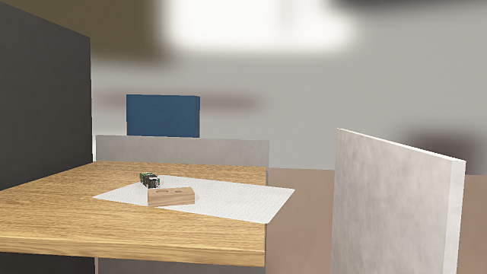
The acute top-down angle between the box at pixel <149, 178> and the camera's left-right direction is 59 deg.
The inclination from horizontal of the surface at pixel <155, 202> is 90 deg.
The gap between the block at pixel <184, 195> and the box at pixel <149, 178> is 12 centimeters.
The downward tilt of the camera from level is 5 deg.
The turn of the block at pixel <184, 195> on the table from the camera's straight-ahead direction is 71 deg.
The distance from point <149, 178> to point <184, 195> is 20 centimeters.
